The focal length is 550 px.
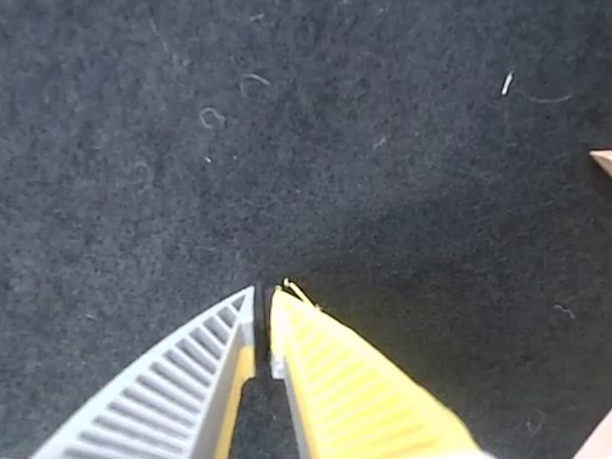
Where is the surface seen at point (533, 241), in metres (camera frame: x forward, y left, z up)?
(0.123, -0.050, -0.003)

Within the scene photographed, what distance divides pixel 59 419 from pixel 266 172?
3.18 inches

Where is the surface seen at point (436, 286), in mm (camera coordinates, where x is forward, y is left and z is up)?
(126, -30, -13)

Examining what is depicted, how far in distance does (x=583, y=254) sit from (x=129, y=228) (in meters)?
0.101

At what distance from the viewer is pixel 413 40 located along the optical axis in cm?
11.2

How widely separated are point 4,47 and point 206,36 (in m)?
0.042

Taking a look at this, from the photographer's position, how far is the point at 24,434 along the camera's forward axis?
5.39 inches

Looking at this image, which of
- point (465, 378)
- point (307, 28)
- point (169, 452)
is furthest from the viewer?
point (465, 378)

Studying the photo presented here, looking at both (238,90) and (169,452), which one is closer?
(169,452)

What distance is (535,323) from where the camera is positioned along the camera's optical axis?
0.129 metres

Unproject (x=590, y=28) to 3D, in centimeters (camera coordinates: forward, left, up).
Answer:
(11.1, -5.7, 4.0)

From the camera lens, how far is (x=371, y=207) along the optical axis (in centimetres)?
12.1

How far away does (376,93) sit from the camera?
0.114 metres

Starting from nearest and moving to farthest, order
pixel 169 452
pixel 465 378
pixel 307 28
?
1. pixel 169 452
2. pixel 307 28
3. pixel 465 378

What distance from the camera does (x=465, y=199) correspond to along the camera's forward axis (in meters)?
0.120

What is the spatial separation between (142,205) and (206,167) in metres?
0.017

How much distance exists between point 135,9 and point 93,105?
22 millimetres

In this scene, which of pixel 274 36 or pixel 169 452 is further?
pixel 274 36

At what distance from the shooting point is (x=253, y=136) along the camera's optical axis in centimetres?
11.6

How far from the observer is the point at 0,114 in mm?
116

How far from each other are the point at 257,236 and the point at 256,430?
1.98 inches

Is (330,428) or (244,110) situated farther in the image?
(244,110)

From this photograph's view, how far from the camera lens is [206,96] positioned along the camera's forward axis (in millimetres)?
114
